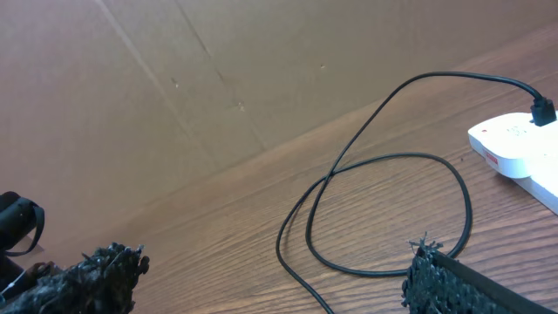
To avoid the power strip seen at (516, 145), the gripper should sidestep left.
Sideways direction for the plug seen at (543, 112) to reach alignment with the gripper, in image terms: left.
